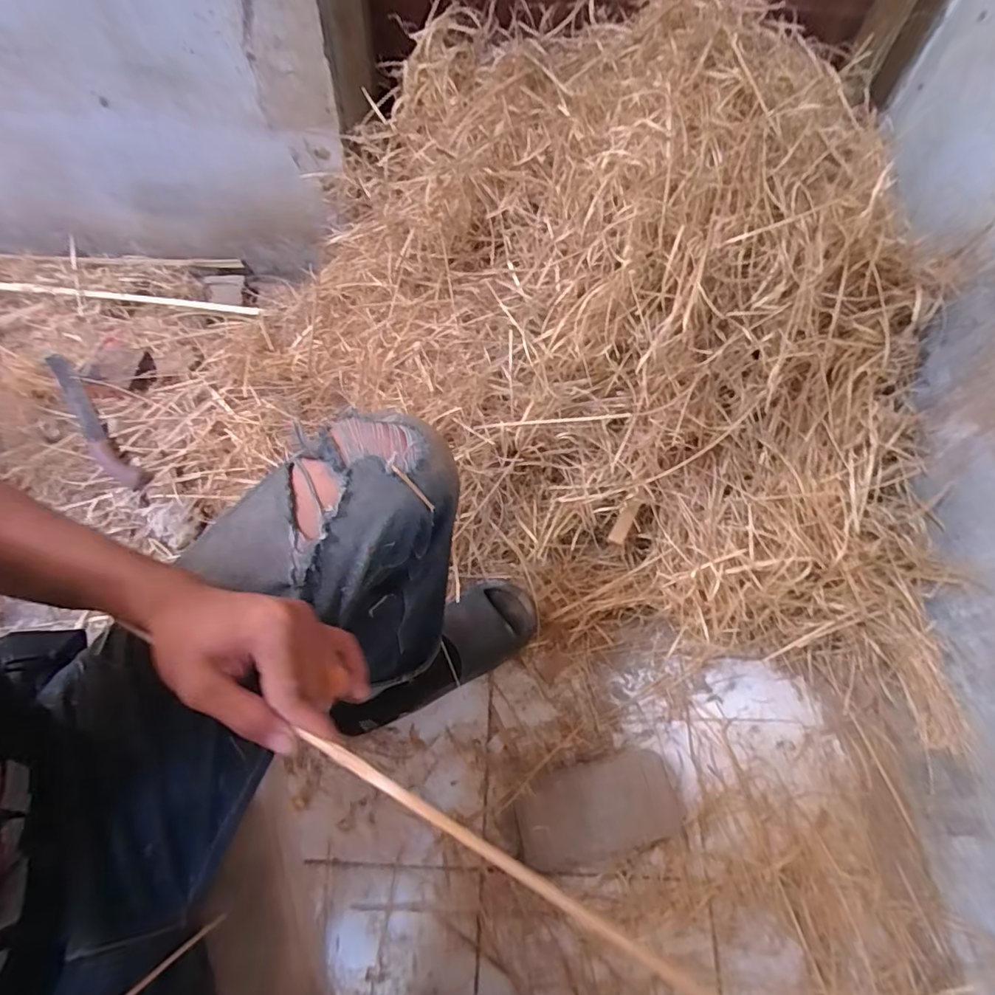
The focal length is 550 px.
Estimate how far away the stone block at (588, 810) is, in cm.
73.8
